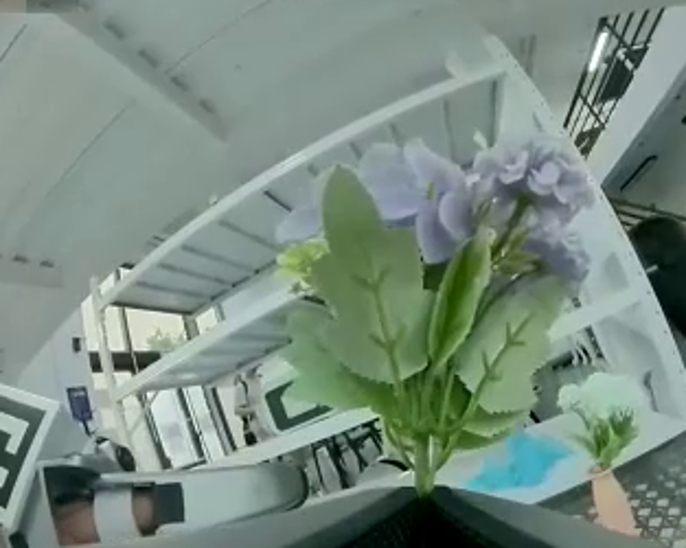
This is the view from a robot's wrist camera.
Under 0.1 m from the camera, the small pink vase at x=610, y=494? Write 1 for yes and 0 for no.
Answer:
0
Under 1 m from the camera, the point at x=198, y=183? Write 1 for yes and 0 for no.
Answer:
0
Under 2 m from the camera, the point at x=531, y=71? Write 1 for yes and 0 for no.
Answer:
0
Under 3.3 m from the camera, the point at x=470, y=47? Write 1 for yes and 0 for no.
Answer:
1
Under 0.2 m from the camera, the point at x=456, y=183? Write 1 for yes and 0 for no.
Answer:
1
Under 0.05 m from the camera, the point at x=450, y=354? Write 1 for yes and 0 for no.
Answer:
0
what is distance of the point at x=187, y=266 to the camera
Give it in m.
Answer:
It's roughly 1.54 m from the lens.
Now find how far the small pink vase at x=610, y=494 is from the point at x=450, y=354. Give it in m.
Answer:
My estimate is 0.56 m.
